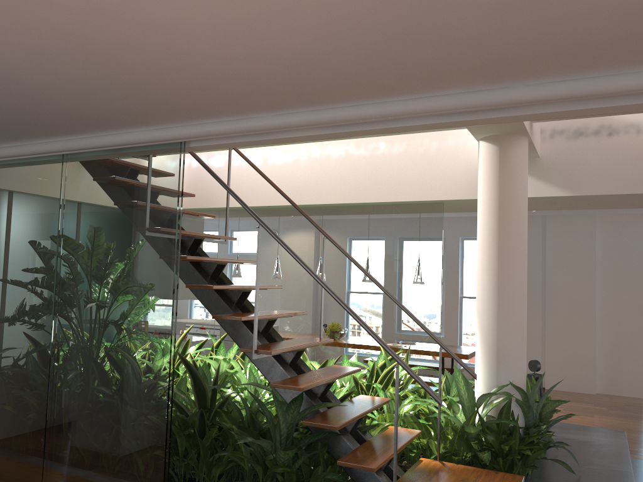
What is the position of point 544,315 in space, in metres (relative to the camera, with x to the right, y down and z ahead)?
(3.47, 1.16, 8.66)

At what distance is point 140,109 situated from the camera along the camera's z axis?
2.64 metres

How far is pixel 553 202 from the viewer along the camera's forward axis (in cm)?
462

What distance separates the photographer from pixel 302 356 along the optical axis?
489 cm

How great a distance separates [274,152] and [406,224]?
151 cm

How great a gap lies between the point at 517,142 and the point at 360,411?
2.03 m

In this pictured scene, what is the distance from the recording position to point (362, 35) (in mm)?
1756

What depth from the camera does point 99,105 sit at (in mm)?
2598

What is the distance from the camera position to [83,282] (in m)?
3.25

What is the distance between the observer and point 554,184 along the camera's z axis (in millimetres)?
4313

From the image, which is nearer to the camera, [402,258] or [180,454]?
[180,454]

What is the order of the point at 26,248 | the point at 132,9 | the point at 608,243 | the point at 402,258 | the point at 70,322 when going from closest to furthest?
the point at 132,9
the point at 70,322
the point at 26,248
the point at 402,258
the point at 608,243

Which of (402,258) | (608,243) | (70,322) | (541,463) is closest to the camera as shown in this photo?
(70,322)

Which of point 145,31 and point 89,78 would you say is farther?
point 89,78

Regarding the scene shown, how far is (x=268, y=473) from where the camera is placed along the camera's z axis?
9.11 ft

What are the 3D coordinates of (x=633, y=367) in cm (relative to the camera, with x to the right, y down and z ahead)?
(453, 184, 808)

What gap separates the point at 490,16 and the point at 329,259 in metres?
3.80

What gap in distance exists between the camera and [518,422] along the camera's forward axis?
142 inches

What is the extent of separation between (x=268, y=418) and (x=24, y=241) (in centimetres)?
193

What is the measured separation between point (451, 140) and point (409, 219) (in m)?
0.77

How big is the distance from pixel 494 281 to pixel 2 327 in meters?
3.19

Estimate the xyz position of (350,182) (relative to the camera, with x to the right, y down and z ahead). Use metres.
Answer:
(0.26, -0.54, 5.09)

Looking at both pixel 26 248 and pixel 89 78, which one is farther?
pixel 26 248
